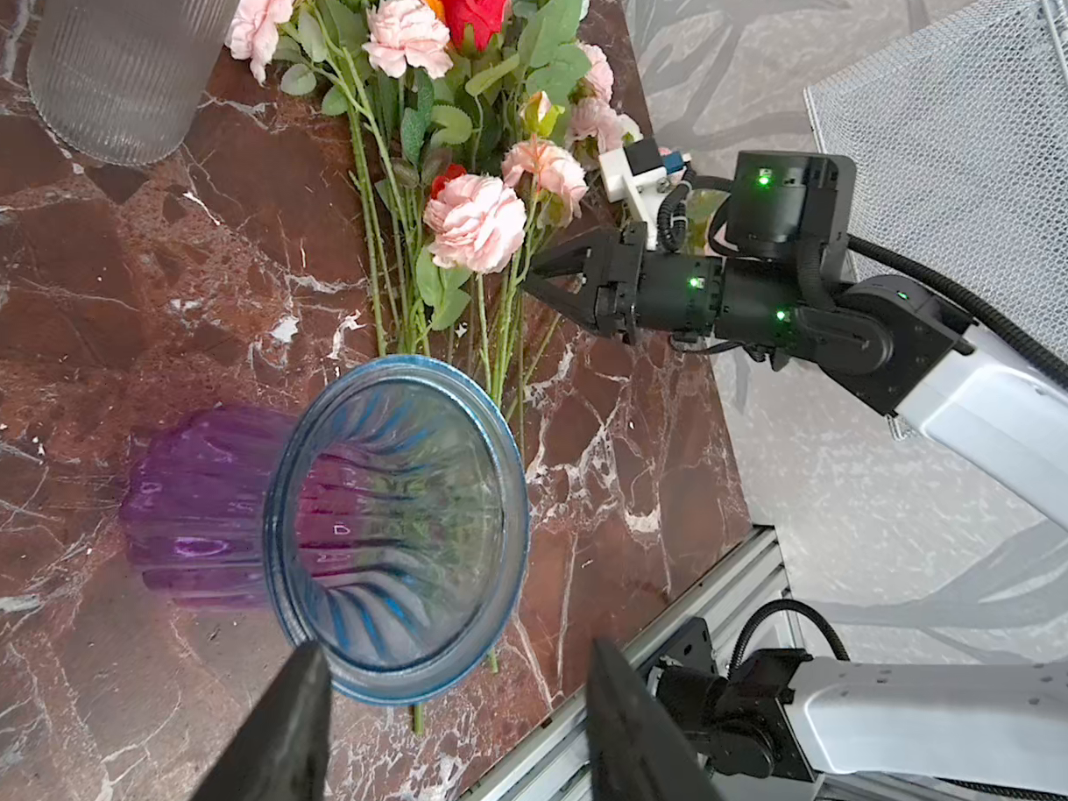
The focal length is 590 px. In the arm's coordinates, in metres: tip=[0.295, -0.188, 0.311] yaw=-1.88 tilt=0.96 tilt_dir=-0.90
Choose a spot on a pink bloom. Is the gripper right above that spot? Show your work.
Pink bloom: at (474, 215)
Going straight down, the gripper lands at: (101, 568)
Gap right in the image ≈ 0.191 m
Gap up in the image ≈ 0.221 m
Image right, in the arm's axes = (cos(yaw), sin(yaw)) = (cos(-1.88), sin(-1.88)) = (-0.304, -0.953)
Image up, in the arm's axes = (-sin(yaw), cos(yaw)) = (0.953, -0.304)
Move = gap right · image right + gap up · image up = 0.191 · (-0.304, -0.953) + 0.221 · (0.953, -0.304) = (0.153, -0.249) m
Target = tip + move = (0.295, -0.188) + (0.153, -0.249) = (0.448, -0.437) m
Length of the move = √(0.153² + (-0.249)²) = 0.292 m
Lined up (within 0.02 m)? 0.292 ≥ 0.02, so no
